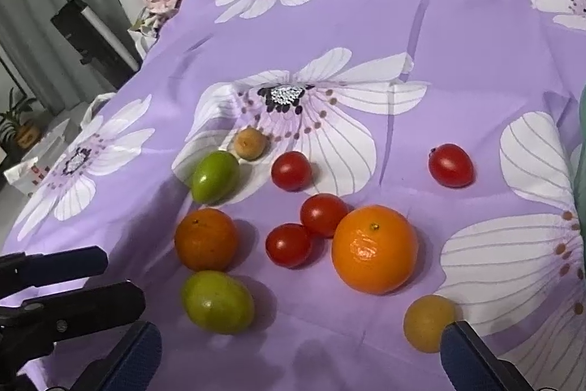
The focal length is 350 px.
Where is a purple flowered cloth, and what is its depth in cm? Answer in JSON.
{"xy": [376, 23], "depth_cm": 39.6}
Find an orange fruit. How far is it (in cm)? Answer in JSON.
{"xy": [374, 245], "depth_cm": 16.4}
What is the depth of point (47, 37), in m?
1.373
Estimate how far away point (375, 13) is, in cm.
41.6
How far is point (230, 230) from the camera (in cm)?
21.4
